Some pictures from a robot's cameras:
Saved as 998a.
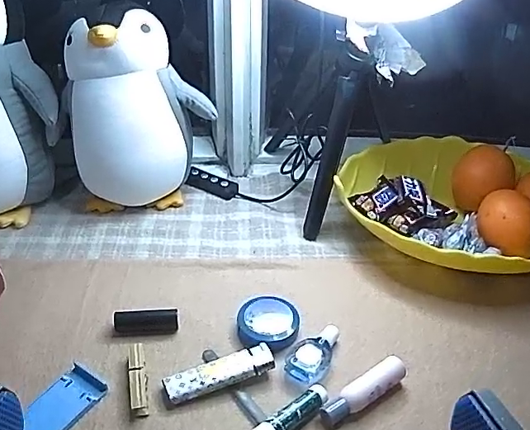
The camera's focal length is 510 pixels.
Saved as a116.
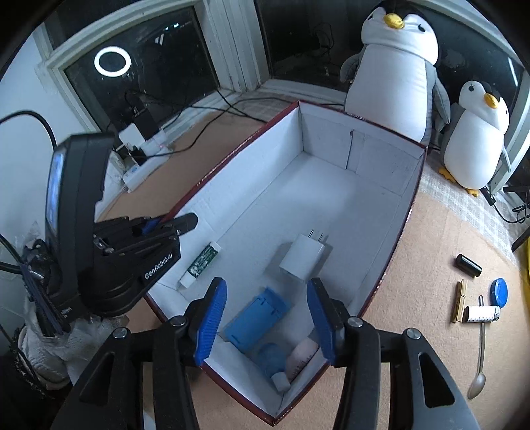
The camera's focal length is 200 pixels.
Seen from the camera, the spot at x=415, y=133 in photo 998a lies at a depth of 64.0 centimeters.
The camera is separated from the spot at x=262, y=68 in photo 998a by 54.4 centimeters.
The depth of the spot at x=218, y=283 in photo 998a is 44.9 centimeters.
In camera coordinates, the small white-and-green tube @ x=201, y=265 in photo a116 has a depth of 25.0 centimeters.
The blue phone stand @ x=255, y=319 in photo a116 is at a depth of 21.3 centimeters.
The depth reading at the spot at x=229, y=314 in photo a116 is 22.7 centimeters.
